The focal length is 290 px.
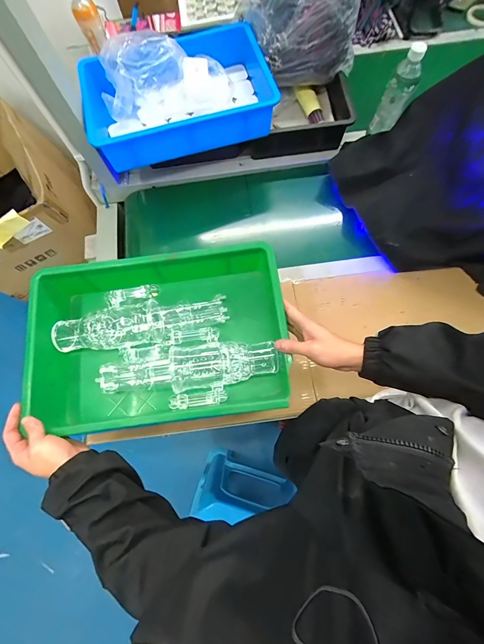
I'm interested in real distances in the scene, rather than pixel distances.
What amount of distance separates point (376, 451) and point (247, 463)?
44.84 inches

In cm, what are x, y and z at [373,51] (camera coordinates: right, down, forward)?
(42.3, -87.4, 91.9)

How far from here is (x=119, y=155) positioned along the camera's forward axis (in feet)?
2.111

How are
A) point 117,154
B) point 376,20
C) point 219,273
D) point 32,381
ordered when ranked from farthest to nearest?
point 376,20 > point 117,154 > point 219,273 > point 32,381

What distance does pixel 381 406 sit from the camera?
40.7cm

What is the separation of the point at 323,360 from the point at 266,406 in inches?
4.32

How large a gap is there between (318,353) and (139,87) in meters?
0.659

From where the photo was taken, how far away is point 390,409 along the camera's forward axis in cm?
39.0

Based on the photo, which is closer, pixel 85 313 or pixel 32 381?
pixel 32 381

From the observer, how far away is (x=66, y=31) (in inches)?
34.36

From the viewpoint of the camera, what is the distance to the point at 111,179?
758 millimetres

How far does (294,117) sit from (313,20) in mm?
212

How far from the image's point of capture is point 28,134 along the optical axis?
3.255ft

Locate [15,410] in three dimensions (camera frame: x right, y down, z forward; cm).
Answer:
(-33.4, 13.2, 42.8)

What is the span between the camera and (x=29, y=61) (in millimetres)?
492

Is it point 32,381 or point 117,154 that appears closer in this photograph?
point 32,381

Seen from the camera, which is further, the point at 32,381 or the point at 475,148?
the point at 475,148

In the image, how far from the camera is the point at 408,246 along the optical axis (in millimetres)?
649

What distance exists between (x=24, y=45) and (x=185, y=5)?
26.09 inches

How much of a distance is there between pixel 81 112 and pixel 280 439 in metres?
0.818

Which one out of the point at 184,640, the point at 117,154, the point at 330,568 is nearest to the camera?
the point at 330,568

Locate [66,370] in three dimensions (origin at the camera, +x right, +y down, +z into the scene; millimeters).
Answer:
(-310, 85, 510)

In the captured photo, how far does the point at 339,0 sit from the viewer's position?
60.0cm
